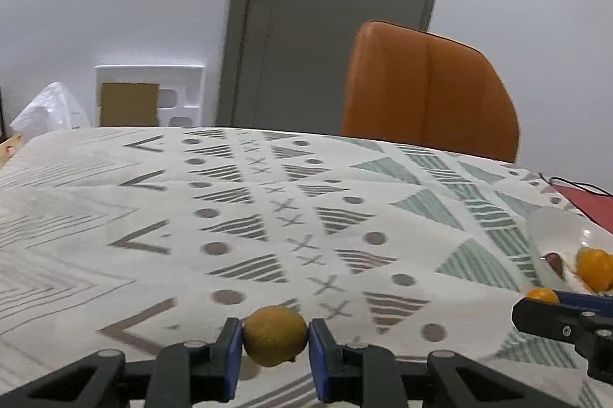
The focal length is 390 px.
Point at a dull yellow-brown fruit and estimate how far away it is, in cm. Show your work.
Position in the image: (274, 331)
Edges: (274, 306), (274, 365)
Size in the image = 365 - 306 = 59 px
Actual size ~ 2.3 cm
Distance = focal length * actual size / size in the image = 390 * 2.3 / 59 = 15.2 cm
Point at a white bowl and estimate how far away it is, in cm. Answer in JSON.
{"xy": [553, 229], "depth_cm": 33.9}
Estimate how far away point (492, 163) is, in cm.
53.8
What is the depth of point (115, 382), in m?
0.081
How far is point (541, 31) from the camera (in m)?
0.924
